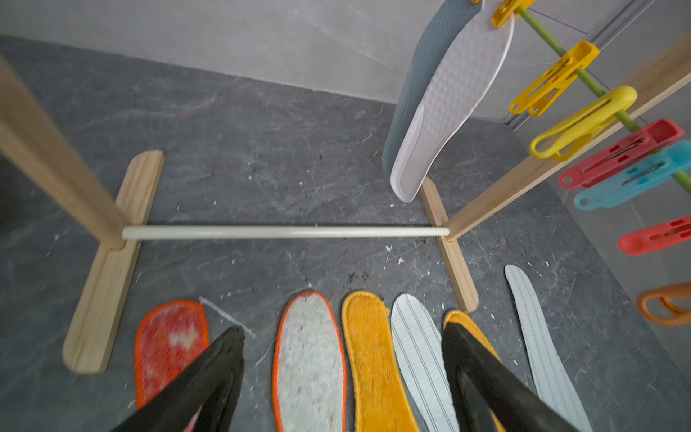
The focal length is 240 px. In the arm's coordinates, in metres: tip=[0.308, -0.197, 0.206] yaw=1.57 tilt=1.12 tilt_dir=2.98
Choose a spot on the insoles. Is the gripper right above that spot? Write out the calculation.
Insoles: pixel (311, 358)
Going straight down, the gripper lands at: (287, 374)
Gap right in the picture ≈ 0.022 m
Gap up in the picture ≈ 0.013 m
Picture right, in the arm's axes = (cos(yaw), sin(yaw)) = (cos(1.57), sin(1.57)) = (0.001, 1.000)
Picture up, in the arm's axes = (-sin(yaw), cos(yaw)) = (-1.000, 0.001)
Move = gap right * picture right + gap up * picture up = 0.022 * (0.001, 1.000) + 0.013 * (-1.000, 0.001) = (-0.013, 0.022) m
New position = tip + move = (0.308, -0.197) + (-0.013, 0.022) = (0.295, -0.175) m
Length of the move = sqrt((-0.013)^2 + 0.022^2) = 0.026 m
Lined up (within 0.02 m)? 0.026 >= 0.02, so no
